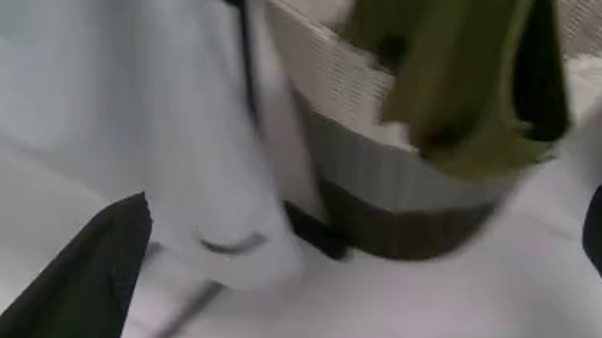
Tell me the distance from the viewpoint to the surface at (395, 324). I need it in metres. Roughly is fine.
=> 0.92 metres
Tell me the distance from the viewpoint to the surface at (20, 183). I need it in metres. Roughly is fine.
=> 1.10 metres
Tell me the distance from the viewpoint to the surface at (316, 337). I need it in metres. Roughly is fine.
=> 0.90 metres
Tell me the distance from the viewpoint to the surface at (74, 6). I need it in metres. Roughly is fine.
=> 0.45 metres
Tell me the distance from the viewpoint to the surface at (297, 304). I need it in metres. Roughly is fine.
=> 0.94 metres
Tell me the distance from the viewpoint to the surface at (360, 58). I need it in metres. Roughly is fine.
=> 0.65 metres
